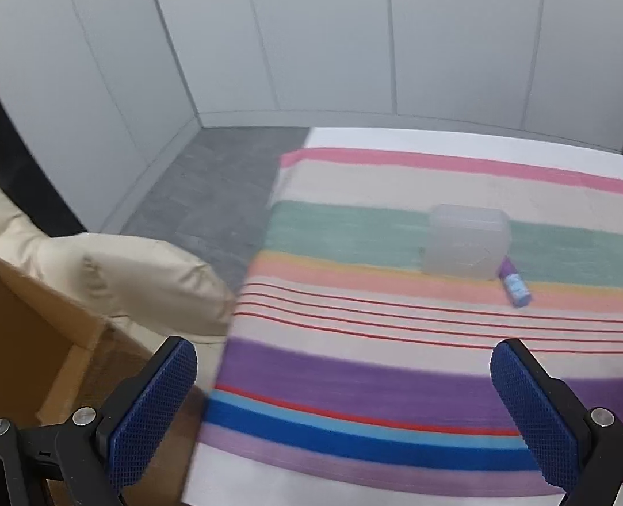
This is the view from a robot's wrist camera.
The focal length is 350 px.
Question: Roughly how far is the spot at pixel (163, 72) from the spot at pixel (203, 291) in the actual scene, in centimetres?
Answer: They're about 125.6 centimetres apart.

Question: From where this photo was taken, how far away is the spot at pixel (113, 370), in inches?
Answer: Looks like 7.2 inches.

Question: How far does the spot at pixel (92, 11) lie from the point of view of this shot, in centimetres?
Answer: It's 80.1 centimetres away.

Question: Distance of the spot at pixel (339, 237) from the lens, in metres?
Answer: Roughly 0.404 metres.

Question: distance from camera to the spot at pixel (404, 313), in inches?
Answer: The camera is 13.1 inches from the spot at pixel (404, 313).

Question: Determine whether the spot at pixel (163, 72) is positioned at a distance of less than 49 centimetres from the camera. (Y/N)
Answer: N

